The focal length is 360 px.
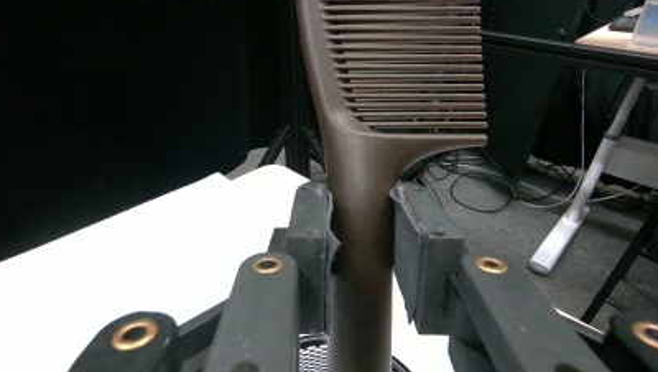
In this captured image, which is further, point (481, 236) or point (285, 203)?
point (481, 236)

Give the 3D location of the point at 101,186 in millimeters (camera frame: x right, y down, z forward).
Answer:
(-542, 2, 845)

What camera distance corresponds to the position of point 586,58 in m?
0.727

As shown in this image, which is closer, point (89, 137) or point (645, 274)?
point (89, 137)

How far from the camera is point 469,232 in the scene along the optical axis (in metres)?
1.386

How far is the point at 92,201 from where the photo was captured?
0.838 metres

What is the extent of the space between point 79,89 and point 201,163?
39.2 cm

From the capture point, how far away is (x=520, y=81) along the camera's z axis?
133.7 cm

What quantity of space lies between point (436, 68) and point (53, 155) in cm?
89.6

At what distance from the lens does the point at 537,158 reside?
171.3cm

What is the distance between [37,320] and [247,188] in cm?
25.5

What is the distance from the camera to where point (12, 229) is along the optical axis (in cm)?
72.9

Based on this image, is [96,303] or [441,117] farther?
[96,303]

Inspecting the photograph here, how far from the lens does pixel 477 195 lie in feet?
5.247

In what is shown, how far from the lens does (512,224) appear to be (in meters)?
1.431

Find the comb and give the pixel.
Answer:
[359, 231]

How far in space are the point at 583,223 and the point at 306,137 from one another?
1.169 meters

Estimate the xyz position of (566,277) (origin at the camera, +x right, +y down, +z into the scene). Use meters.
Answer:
(0.800, 0.308, 1.188)
